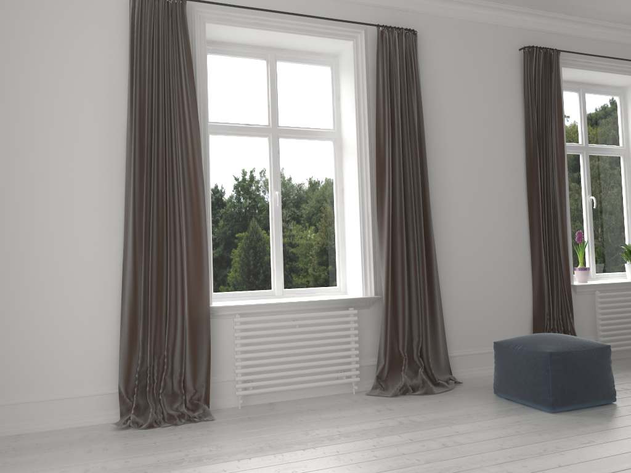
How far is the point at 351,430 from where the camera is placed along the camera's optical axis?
119 inches

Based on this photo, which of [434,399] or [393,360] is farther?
[393,360]

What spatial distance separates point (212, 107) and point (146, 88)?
2.26 ft

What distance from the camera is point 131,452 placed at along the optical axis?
279 cm

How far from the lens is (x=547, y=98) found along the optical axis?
4630 mm

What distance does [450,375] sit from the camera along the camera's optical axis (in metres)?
4.10

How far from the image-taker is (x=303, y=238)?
426cm

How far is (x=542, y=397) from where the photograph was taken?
3.25 metres

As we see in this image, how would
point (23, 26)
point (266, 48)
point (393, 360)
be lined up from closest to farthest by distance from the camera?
point (23, 26) < point (393, 360) < point (266, 48)

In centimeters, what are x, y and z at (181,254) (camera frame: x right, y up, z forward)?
(-84, -11, 342)

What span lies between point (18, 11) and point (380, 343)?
3193 mm

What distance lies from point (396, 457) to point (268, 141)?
2.50 meters

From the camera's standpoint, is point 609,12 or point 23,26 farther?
point 609,12

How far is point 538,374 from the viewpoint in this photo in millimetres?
3276

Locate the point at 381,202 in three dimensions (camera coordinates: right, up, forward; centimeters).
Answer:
(48, 25, 401)

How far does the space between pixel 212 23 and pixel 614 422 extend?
3.52 meters

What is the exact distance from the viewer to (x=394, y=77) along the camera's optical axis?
4090mm

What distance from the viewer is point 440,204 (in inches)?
170

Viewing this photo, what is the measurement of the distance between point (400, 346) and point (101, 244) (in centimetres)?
216

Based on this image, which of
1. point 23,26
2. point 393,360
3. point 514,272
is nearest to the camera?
point 23,26

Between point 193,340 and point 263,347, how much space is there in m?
0.47

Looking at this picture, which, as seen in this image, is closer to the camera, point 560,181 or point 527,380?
point 527,380

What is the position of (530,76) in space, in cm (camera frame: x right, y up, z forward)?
(181, 135, 459)
